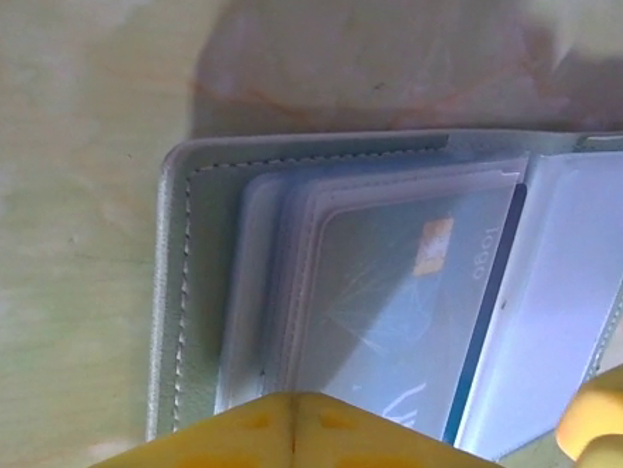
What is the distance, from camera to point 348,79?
0.091 meters

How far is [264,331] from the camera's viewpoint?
0.089 metres

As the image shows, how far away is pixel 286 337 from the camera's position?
0.088 meters

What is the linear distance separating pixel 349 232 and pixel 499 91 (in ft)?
0.173

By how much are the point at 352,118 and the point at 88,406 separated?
0.064 metres

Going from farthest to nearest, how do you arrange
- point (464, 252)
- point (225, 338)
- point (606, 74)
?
point (606, 74), point (464, 252), point (225, 338)

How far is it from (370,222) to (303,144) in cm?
1.6

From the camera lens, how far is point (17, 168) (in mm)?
67

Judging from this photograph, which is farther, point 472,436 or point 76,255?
point 472,436

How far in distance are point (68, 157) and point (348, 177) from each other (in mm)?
40

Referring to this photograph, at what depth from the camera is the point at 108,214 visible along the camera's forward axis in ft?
0.251

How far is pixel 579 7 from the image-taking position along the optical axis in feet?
0.394

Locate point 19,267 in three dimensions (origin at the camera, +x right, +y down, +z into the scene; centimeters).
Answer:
(-3.9, 0.5, 7.2)

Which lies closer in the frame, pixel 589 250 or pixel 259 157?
pixel 259 157

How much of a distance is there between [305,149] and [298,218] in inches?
0.50

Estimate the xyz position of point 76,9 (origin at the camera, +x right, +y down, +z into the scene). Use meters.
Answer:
(-0.028, -0.027, 0.064)

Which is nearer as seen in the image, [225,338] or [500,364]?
[225,338]

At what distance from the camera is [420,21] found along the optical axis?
9.6cm

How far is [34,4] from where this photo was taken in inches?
2.41

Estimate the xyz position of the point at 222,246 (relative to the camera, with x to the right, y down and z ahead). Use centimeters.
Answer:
(-1.3, 0.2, 8.1)

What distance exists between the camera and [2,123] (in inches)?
2.52

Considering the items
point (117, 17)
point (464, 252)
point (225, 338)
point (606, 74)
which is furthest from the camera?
point (606, 74)

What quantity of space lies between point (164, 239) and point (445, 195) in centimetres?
4.9
